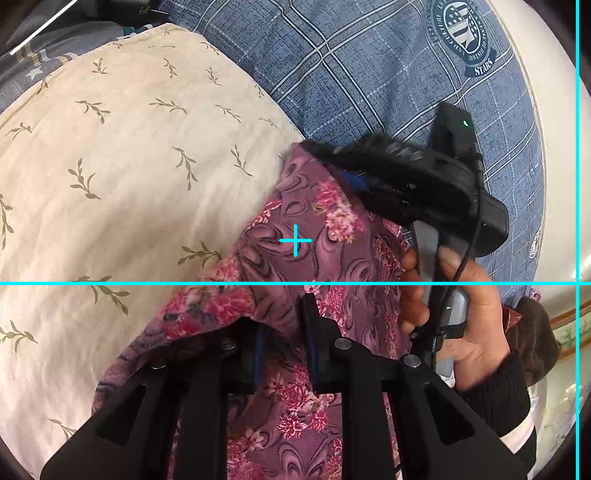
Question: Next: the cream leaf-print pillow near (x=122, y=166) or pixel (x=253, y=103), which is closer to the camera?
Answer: cream leaf-print pillow near (x=122, y=166)

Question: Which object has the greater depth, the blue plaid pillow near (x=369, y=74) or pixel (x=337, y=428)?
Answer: blue plaid pillow near (x=369, y=74)

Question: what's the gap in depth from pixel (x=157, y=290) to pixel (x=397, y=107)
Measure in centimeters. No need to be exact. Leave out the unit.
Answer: 14

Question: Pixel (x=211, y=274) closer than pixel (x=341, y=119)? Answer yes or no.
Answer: yes

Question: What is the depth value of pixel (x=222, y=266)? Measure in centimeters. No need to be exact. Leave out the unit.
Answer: 11

